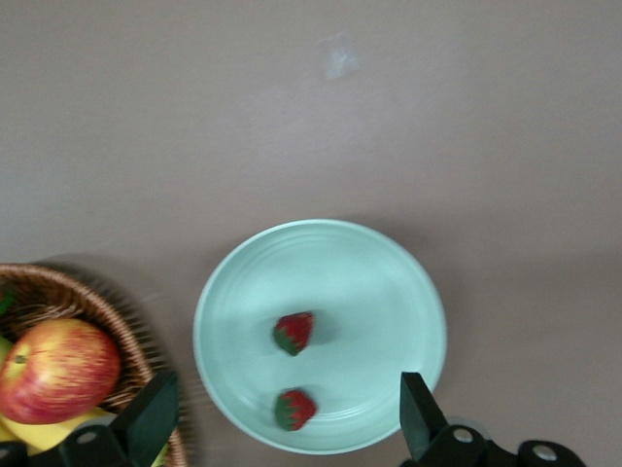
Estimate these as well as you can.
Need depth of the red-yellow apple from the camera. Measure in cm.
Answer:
25.7 cm
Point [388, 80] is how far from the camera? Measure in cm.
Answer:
28.6 cm
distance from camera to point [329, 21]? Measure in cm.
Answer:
28.1 cm
